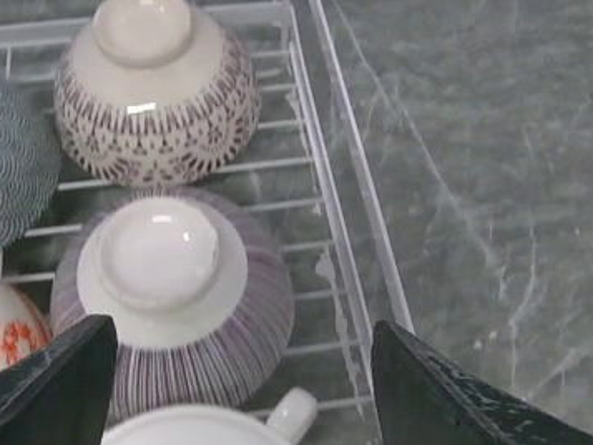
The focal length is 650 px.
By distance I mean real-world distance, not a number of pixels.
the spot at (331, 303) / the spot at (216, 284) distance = 4.5in
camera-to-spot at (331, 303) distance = 14.1in
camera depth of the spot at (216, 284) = 10.1in
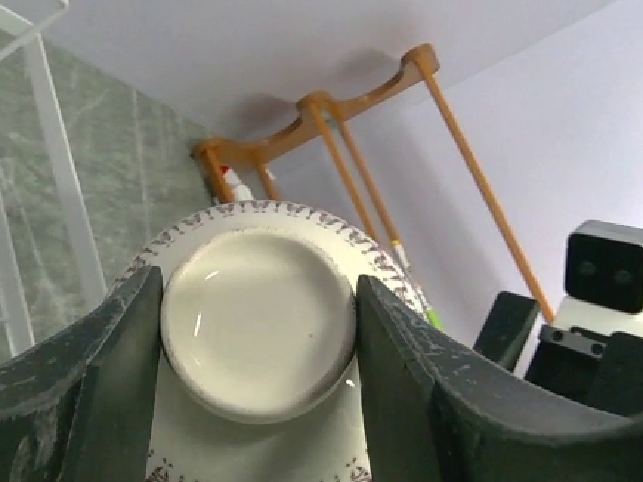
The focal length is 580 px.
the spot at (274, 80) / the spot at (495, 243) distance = 15.2in
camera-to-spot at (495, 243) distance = 33.2in
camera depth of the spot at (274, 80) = 28.7in
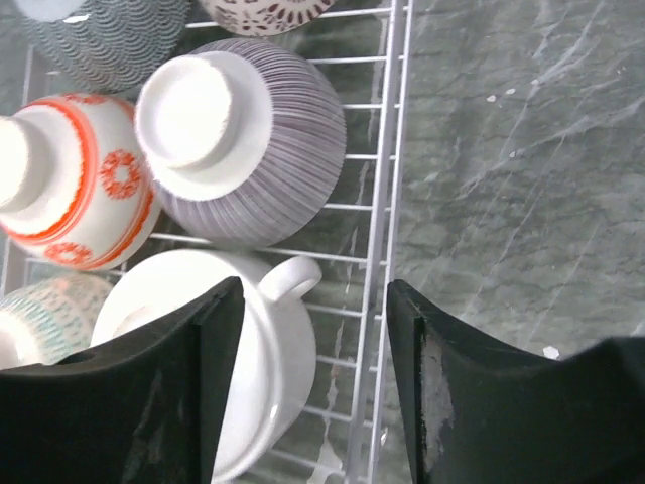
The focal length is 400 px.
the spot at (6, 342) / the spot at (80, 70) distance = 6.2in
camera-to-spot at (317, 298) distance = 10.0in
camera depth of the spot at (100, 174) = 8.3in
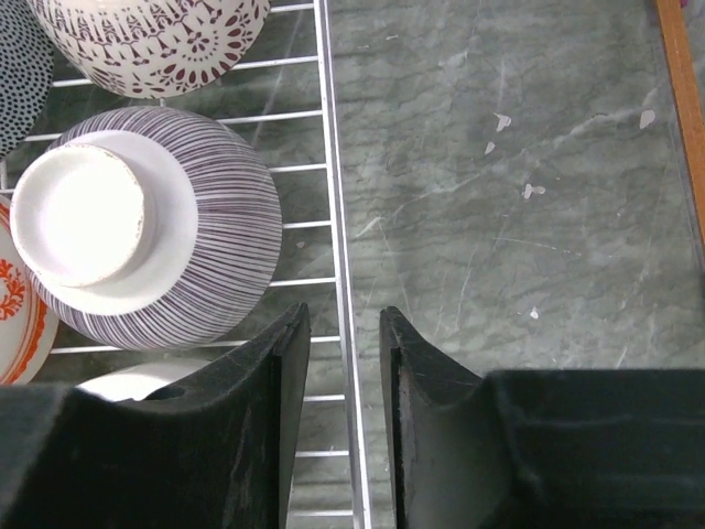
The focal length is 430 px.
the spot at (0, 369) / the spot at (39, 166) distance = 4.0in
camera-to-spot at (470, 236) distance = 9.4in
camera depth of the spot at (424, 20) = 9.6in
